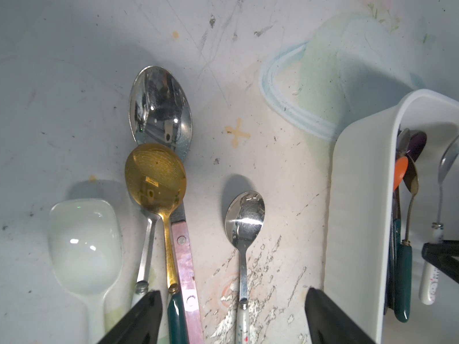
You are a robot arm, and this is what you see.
Toward the white ceramic spoon @ (83, 231), does the orange spoon @ (401, 165) need to move up or down in the image? -> Down.
To widen the gripper's gap from the green handle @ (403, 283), is a move to the left or to the right needed? -> Left.
Determine whether the white ceramic spoon @ (83, 231) must be displaced right or left in the image frame to align with the gripper. -> Right.
Looking across the image horizontally, which side of the gripper fingers is the orange spoon @ (401, 165) on? -> Right.
